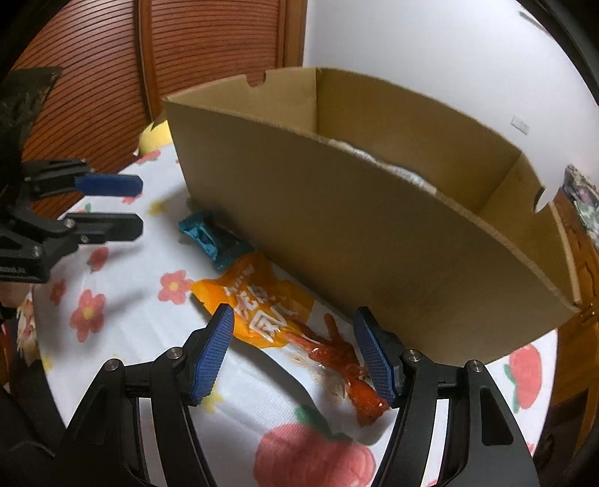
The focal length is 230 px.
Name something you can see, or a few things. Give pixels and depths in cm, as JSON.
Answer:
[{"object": "teal snack packet", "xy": [212, 240], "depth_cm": 18.2}, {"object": "orange snack packet", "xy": [262, 304], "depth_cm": 14.3}, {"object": "open cardboard box", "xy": [374, 240], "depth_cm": 9.1}]

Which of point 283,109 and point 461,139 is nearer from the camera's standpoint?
point 461,139

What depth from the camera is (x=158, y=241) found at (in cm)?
19.7

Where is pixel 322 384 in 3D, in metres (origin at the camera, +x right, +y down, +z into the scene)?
(0.017, 0.080, 0.118)

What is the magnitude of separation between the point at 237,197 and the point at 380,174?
0.342 ft

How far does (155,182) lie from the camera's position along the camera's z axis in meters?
0.258

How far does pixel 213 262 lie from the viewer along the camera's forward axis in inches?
7.23

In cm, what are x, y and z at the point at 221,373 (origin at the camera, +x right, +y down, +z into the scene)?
(-4.7, 8.1, 12.9)

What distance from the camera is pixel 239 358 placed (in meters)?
0.137

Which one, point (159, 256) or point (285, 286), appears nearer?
point (285, 286)

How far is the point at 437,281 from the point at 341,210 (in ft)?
0.164

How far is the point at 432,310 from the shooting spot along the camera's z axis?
9.1 cm

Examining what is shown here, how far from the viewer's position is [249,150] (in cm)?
10.8

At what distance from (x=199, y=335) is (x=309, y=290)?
0.088 meters

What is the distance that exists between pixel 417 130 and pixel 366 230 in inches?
8.86

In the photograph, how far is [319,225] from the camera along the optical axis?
11.0 centimetres

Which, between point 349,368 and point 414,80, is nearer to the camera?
point 349,368

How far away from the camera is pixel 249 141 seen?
103mm
